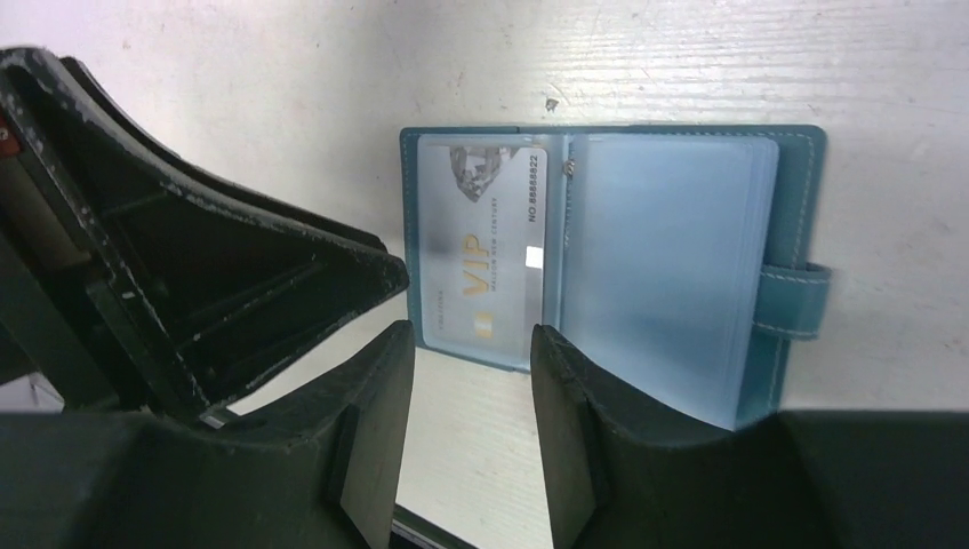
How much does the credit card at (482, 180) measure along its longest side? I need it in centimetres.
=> Roughly 9.6 centimetres.
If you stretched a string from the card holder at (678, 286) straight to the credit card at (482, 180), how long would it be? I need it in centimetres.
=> Just about 8.6 centimetres.
